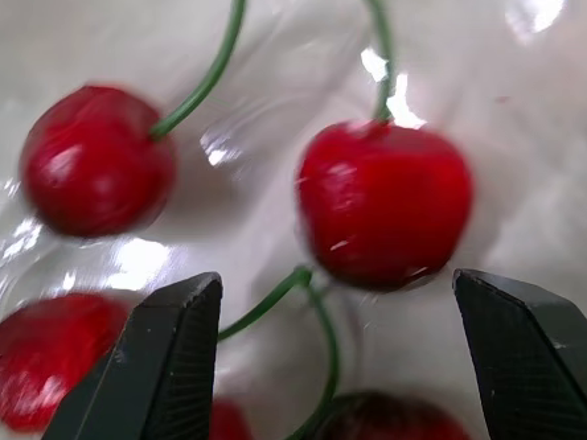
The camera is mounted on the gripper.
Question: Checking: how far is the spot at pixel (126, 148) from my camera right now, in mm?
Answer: 96 millimetres

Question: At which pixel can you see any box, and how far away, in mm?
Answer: not in view

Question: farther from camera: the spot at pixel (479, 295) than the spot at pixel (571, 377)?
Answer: yes

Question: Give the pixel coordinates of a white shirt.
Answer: white shirt not visible

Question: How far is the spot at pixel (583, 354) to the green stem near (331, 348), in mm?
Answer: 51 millimetres

